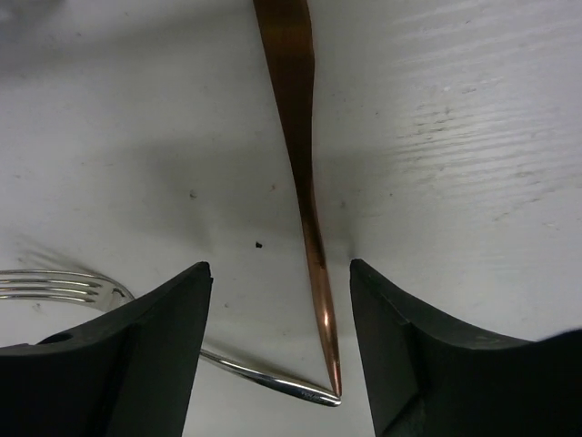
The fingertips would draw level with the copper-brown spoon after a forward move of 27mm.
